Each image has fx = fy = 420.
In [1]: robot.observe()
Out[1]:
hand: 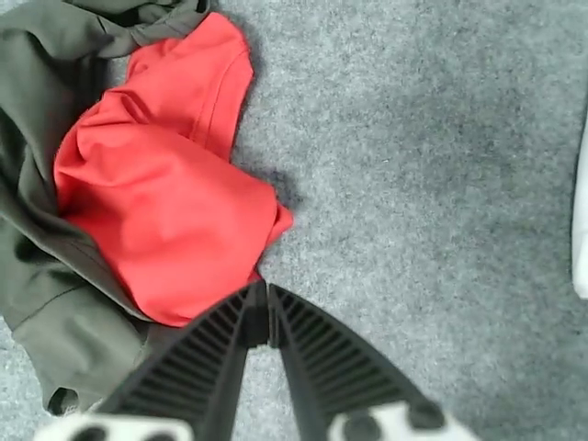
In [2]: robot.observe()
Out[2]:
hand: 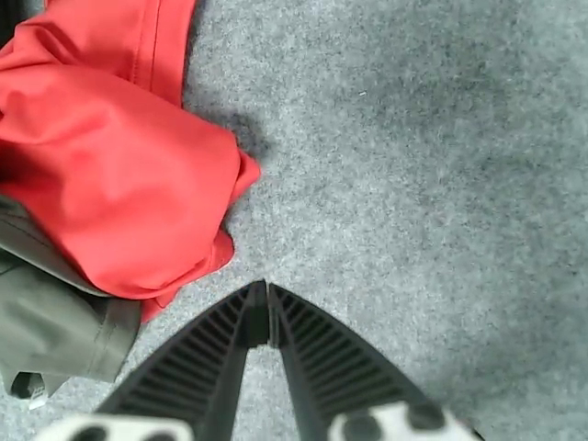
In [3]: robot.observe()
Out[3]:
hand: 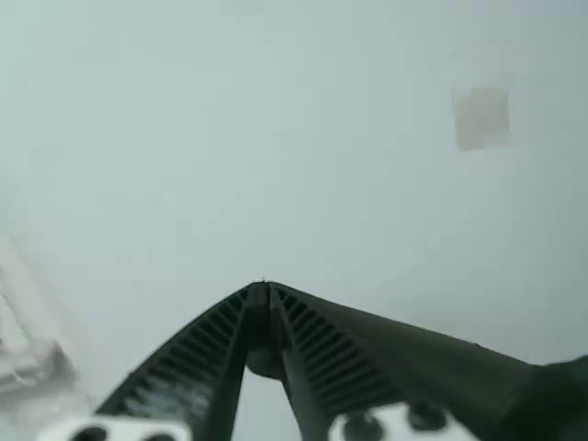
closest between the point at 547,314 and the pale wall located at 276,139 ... the pale wall located at 276,139
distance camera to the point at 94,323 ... 15.6 in
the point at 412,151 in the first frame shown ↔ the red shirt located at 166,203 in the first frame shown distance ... 5.2 in
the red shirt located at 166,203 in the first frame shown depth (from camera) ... 8.1 in
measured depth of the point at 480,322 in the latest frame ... 20.1 in
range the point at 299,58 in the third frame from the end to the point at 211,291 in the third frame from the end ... 5.2 in
